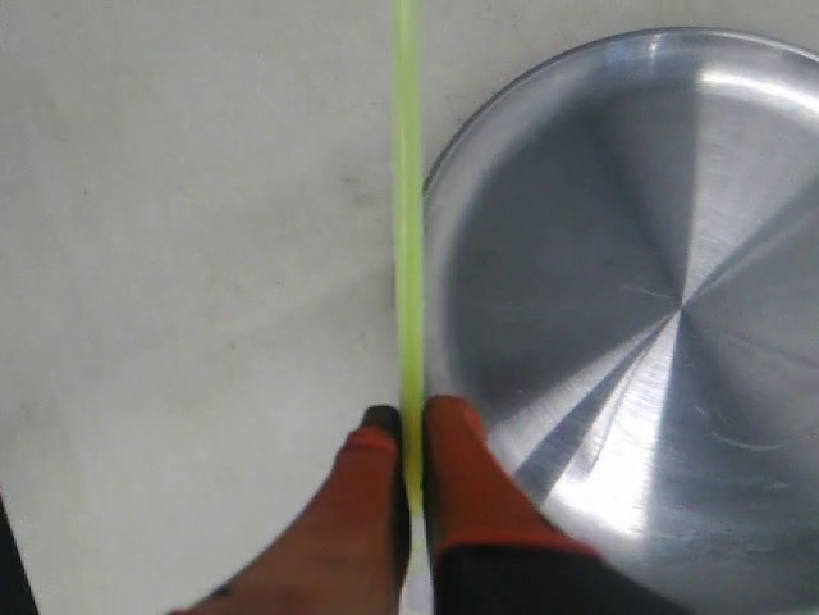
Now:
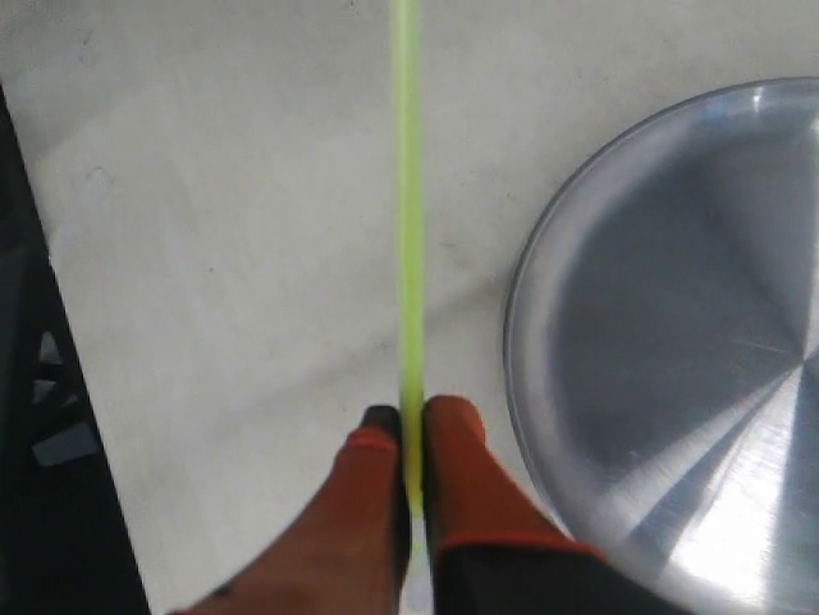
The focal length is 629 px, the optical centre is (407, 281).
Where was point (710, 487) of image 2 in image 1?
[591, 425]
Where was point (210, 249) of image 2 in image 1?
[79, 173]
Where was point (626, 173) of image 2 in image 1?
[528, 114]
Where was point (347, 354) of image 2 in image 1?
[234, 292]
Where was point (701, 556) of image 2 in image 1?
[580, 489]
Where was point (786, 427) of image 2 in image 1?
[663, 369]
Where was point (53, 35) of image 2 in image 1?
out of view
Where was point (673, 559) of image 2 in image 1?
[554, 492]
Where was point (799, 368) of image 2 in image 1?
[677, 313]
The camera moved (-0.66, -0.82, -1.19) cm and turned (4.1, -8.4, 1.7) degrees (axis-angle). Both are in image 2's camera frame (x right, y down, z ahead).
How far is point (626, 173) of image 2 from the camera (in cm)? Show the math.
Match in image 1: (528, 114)
Lens distortion: small
Without the rotation = (528, 114) rotated by (-4.1, 8.4, -1.7) degrees = (620, 151)
Parallax in y = 151 - 173 = -22 px
Pixels from centre = 151 - 281 = -130 px
Depth = (focal length * move down - pixels from centre * move ahead) / parallax = (629 * (-0.82) - (-130) * (-1.19)) / (-22) = (-515.78 - 154.7) / (-22) = -670.48 / (-22) = 30.5 cm
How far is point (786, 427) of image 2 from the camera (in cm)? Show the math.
Match in image 1: (663, 369)
Lens distortion: small
Without the rotation = (663, 369) rotated by (-4.1, 8.4, -1.7) degrees = (786, 414)
Parallax in y = 414 - 427 = -13 px
Pixels from centre = 414 - 281 = 133 px
Depth = (focal length * move down - pixels from centre * move ahead) / parallax = (629 * (-0.82) - 133 * (-1.19)) / (-13) = (-515.78 - (-158.27)) / (-13) = -357.51 / (-13) = 27.5 cm
